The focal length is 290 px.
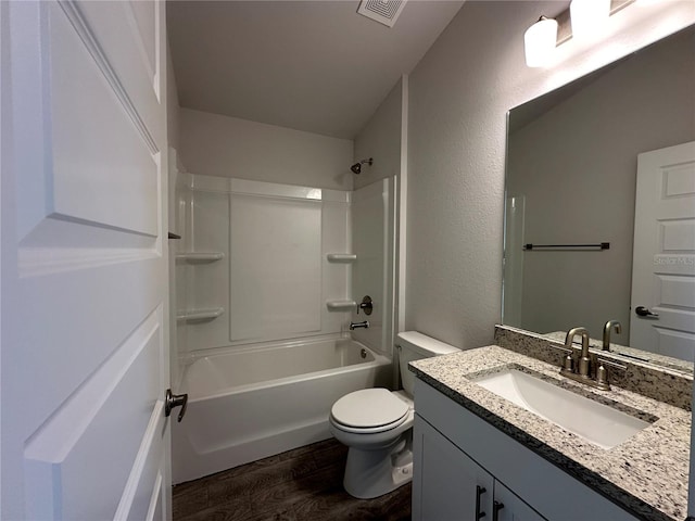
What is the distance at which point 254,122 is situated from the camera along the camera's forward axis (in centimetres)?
241

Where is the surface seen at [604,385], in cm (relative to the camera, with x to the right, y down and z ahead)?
(86, 42, 96)

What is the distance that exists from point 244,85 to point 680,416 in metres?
2.65

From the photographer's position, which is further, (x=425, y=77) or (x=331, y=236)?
(x=331, y=236)

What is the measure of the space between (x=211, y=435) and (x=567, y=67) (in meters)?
2.50

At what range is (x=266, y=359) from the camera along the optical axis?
2.46 metres

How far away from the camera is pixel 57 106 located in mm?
251

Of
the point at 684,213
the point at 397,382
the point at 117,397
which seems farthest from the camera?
the point at 397,382

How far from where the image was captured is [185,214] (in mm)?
2088

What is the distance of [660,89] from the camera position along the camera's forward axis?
37.0 inches

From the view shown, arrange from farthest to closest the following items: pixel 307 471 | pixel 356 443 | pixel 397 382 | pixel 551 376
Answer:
pixel 397 382 > pixel 307 471 > pixel 356 443 > pixel 551 376

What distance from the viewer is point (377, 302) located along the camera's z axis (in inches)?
91.5

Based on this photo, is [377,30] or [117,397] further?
[377,30]

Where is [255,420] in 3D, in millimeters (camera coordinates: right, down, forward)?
(-558, 974, 1755)

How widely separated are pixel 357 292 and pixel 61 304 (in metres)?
2.46

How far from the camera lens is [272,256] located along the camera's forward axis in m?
2.51

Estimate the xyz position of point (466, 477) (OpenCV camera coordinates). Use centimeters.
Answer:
(38, 70, 93)

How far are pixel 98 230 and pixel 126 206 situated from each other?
0.37ft

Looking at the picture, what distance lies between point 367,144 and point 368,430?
2.17 meters

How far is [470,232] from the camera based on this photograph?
1.58 metres

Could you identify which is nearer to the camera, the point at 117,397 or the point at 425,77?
the point at 117,397

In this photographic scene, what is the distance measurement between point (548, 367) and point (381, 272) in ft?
4.23

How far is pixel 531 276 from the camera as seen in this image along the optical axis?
52.1 inches
